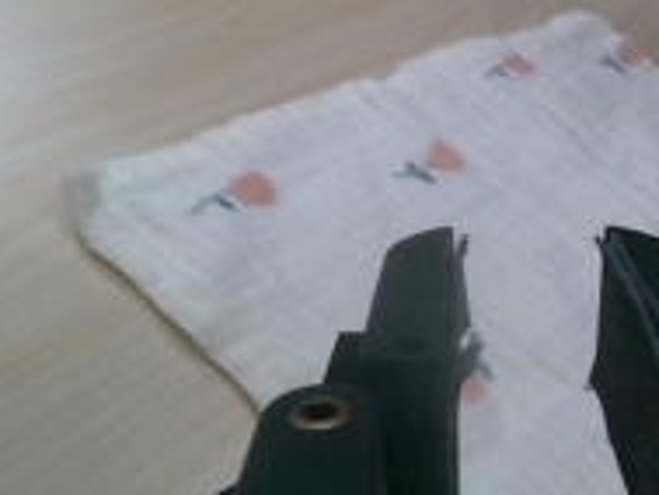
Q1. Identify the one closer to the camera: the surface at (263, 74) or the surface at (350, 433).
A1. the surface at (350, 433)

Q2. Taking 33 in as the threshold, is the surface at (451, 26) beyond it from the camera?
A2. no

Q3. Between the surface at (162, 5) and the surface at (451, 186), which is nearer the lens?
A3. the surface at (451, 186)

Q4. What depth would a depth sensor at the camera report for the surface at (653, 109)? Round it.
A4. 13 in

